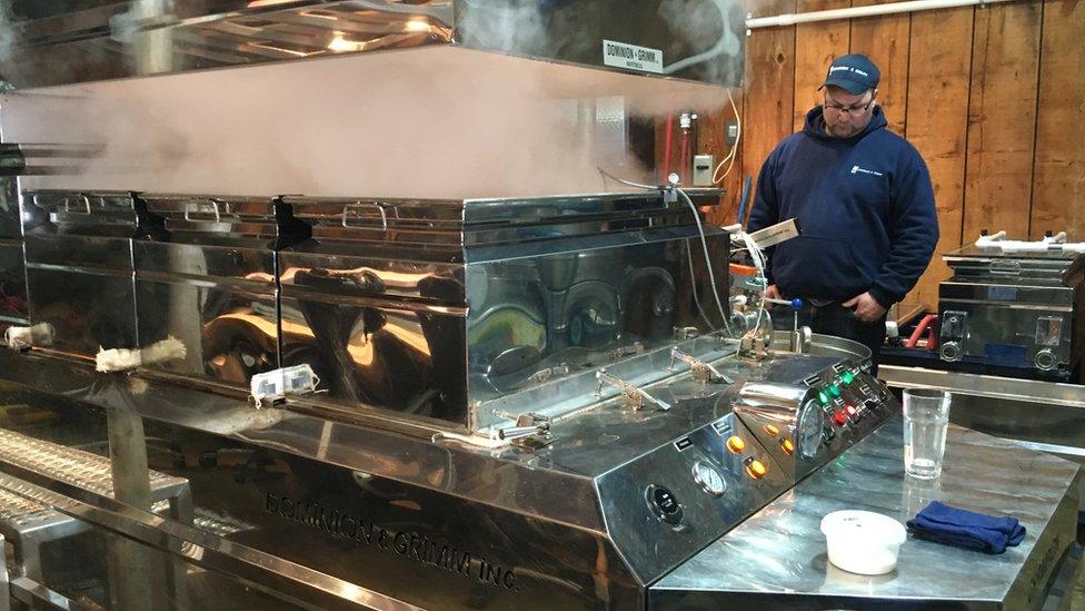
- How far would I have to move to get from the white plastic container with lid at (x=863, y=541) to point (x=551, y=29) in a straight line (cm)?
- roughly 98 centimeters
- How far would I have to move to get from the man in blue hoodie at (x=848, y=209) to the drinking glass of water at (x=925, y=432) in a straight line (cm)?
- roughly 142 centimeters
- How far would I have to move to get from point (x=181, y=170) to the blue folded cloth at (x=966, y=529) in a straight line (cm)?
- roughly 193 centimeters
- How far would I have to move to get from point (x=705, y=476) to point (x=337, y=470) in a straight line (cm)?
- roughly 62 centimeters
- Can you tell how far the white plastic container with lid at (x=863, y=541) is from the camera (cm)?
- Roughly 200 centimeters from the viewpoint.
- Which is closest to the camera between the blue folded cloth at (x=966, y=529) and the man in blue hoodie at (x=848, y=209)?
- Pretty sure it's the blue folded cloth.
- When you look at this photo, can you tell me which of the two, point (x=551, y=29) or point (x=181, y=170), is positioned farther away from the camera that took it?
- Point (x=181, y=170) is more distant.
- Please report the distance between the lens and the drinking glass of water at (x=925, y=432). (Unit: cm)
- Looks like 240 centimeters.
